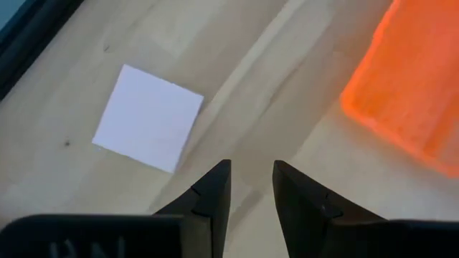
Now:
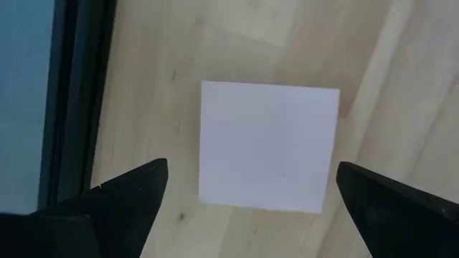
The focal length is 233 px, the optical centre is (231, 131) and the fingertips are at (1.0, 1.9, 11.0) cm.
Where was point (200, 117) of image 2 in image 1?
[113, 86]
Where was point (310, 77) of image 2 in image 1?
[187, 81]
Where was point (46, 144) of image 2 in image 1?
out of view
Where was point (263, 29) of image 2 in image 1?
[170, 45]
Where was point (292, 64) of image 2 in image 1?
[179, 71]
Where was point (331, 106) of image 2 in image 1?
[195, 105]
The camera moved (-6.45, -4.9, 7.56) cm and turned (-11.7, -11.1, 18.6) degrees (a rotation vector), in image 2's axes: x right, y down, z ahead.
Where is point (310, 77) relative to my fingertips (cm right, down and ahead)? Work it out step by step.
Same point in image 1: (187, 81)
Lens distortion: small
Corrected for the turn = (187, 81) rotated by (11.7, 11.1, -18.6) degrees = (209, 41)
Disparity in x = 209 - 310 = -101 px
Pixels from centre = 209 - 231 = -22 px
Depth = (focal length * move right - pixels from centre * move ahead) / disparity = (233 * (-6.45) - (-22) * 7.56) / (-101) = (-1502.85 - (-166.32)) / (-101) = -1336.53 / (-101) = 13.2 cm
Right of the camera = (x - centre x) * depth / focal length = (310 - 231) * 13.2 / 233 = 4.5 cm
Down from the camera = (y - centre y) * depth / focal length = (77 - 131) * 13.2 / 233 = -3.1 cm
Offset = (right, down, depth) - fingertips = (4.5, -3.1, 13.2) - (1.0, 1.9, 11.0) = (3.5, -5.0, 2.2) cm
If I closed now, would that point be between the fingertips? no
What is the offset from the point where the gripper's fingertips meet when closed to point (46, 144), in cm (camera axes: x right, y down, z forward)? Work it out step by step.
Same point in image 1: out of view, so can't triangulate
Estimated depth ≈ 14.3 cm
Right of the camera = (x - centre x) * depth / focal length = (46 - 231) * 14.3 / 233 = -11.4 cm
Down from the camera = (y - centre y) * depth / focal length = (144 - 131) * 14.3 / 233 = 0.8 cm
Offset = (right, down, depth) - fingertips = (-11.4, 0.8, 14.3) - (1.0, 1.9, 11.0) = (-12.4, -1.1, 3.3) cm
If I closed now, would that point be between the fingertips? no
